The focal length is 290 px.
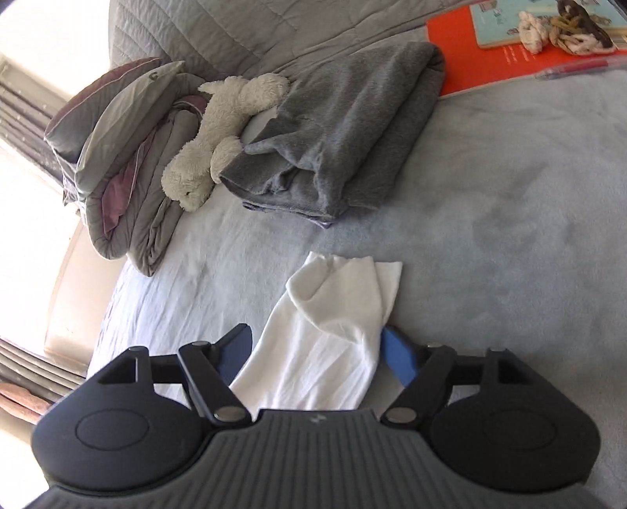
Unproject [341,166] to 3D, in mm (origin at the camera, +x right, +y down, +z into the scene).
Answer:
(16, -57, 172)

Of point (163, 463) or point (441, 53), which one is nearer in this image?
point (163, 463)

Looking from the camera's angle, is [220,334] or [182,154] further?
[182,154]

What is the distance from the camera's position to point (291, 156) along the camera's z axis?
0.215m

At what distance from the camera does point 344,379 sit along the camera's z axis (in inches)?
5.85

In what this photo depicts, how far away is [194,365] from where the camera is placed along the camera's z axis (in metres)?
0.077

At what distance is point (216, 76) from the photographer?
63.8cm

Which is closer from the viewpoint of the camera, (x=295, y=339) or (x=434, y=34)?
(x=295, y=339)

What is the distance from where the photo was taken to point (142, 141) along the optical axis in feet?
1.969

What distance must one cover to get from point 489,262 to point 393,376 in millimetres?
75

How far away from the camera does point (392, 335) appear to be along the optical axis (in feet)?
0.414

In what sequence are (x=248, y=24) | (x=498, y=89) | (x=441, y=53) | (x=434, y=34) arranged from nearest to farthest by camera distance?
1. (x=498, y=89)
2. (x=441, y=53)
3. (x=434, y=34)
4. (x=248, y=24)

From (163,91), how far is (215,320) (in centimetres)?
64.3

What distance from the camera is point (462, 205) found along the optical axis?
0.151m

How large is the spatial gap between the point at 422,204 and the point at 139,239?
66.6 cm

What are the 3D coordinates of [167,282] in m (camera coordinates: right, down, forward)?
(-0.275, 0.042, 0.493)

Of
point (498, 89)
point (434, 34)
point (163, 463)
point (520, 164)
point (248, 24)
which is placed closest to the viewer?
point (163, 463)

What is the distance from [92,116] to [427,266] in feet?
2.692

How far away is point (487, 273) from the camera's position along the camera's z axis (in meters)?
0.125

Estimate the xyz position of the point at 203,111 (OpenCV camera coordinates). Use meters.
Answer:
(-0.295, -0.390, 0.654)

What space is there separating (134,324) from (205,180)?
38.4 centimetres

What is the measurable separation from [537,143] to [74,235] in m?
2.720

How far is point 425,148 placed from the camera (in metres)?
0.190
